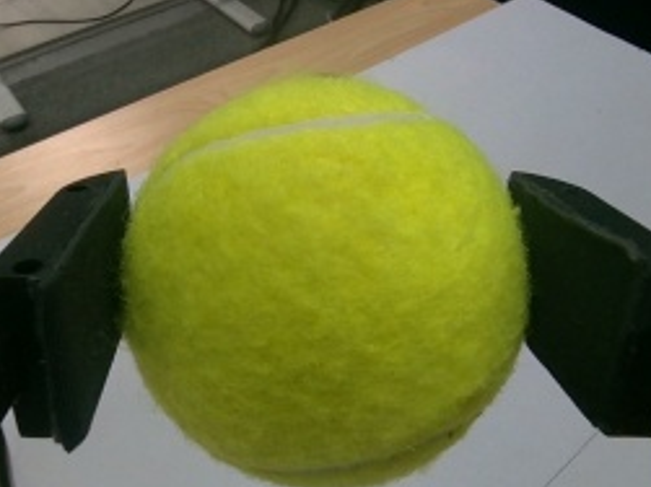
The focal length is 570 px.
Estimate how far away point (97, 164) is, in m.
0.42
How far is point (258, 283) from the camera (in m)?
0.06
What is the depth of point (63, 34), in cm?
172.7
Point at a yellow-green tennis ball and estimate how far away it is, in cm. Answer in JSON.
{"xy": [325, 278], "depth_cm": 6.0}
